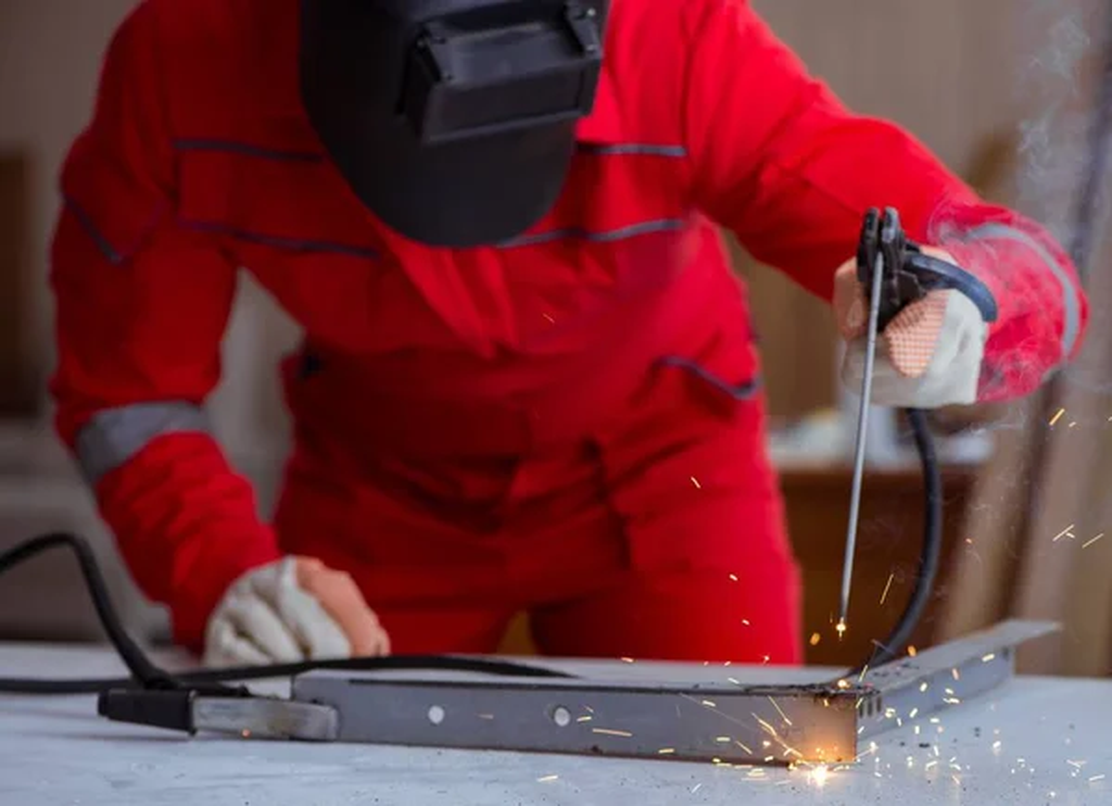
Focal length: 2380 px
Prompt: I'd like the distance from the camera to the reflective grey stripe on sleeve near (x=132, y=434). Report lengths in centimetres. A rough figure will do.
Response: about 199 cm

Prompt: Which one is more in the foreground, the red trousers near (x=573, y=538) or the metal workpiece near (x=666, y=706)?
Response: the metal workpiece

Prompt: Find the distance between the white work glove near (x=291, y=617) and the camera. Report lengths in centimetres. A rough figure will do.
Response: about 184 cm

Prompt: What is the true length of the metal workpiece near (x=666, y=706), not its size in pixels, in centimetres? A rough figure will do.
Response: about 44 cm

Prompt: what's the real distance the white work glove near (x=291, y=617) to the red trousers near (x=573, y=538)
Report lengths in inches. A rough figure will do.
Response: about 13 in

